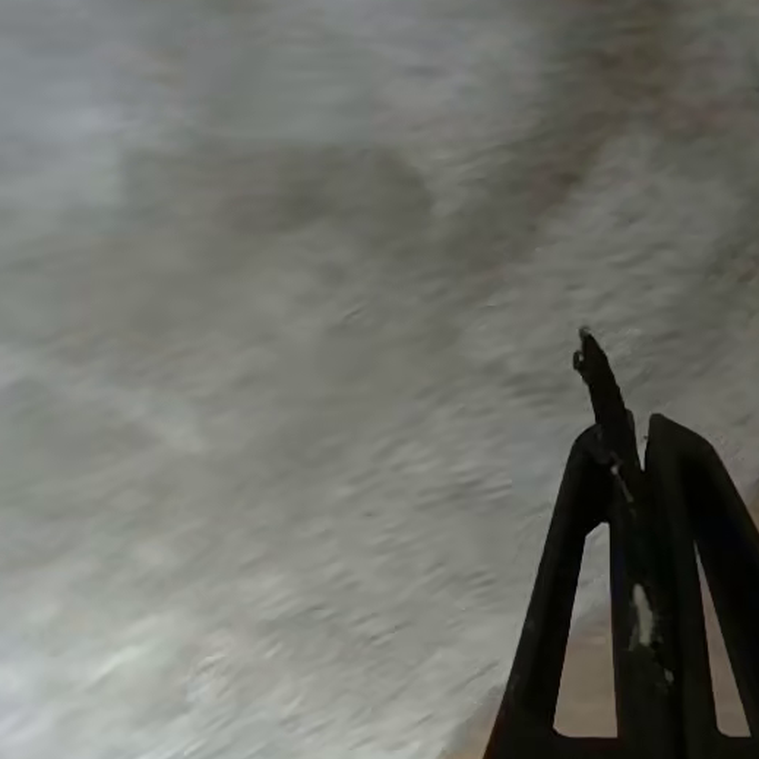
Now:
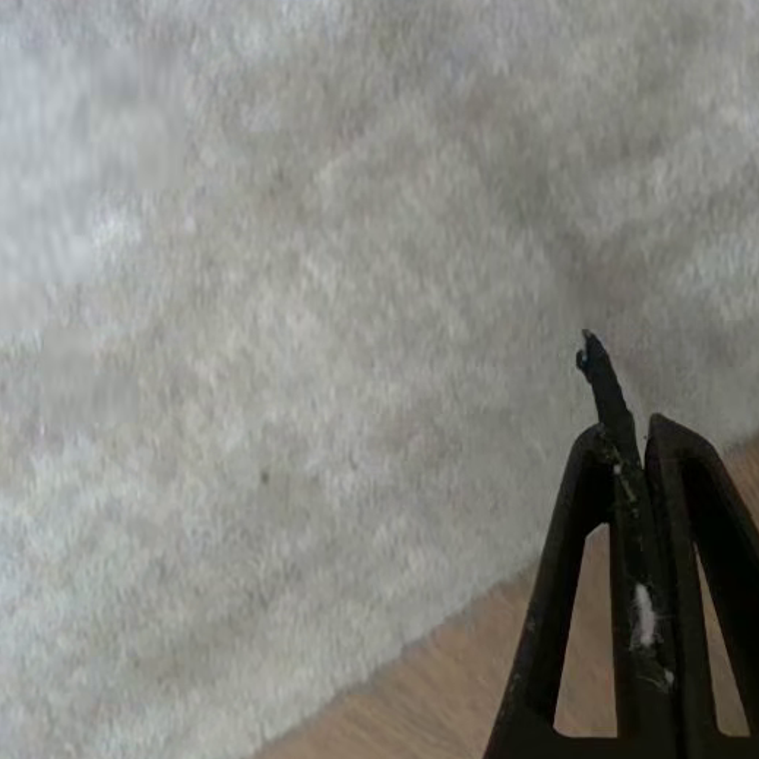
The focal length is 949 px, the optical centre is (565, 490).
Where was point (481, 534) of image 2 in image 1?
[365, 746]
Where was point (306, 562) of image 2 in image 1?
out of view
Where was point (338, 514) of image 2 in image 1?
out of view
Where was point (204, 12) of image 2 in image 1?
out of view
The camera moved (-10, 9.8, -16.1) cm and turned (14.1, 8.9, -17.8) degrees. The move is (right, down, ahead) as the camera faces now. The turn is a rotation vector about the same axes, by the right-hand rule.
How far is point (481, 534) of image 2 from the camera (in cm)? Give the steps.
Same point in image 1: (365, 746)
Lens distortion: small
With the camera's turn undone = (365, 746) rotated by (-14.1, -8.9, 17.8) degrees = (56, 926)
Disparity in x = 56 − 481 = -425 px
Pixels from centre = 56 − 565 = -509 px
Depth = (focal length × move right − pixels from centre × move ahead) / disparity = (949 × (-10) − (-509) × (-16.1)) / (-425) = (-9490 − 8194.9) / (-425) = -17684.9 / (-425) = 41.6 cm
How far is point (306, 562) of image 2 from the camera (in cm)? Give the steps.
Same point in image 1: out of view, so can't triangulate
Depth ≈ 38.6 cm
